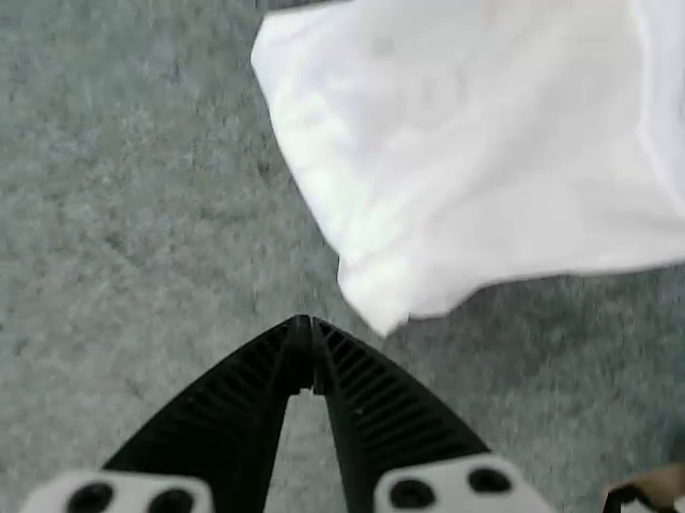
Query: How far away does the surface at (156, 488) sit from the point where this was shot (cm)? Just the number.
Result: 7.3
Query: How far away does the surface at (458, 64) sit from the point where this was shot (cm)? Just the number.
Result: 20.2
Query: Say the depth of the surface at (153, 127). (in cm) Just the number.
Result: 22.7
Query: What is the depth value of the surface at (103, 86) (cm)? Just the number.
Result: 22.4
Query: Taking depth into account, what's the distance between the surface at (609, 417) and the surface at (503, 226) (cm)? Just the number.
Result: 12.1
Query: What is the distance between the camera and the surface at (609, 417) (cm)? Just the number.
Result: 24.2
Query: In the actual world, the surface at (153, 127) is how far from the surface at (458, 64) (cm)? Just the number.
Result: 13.9
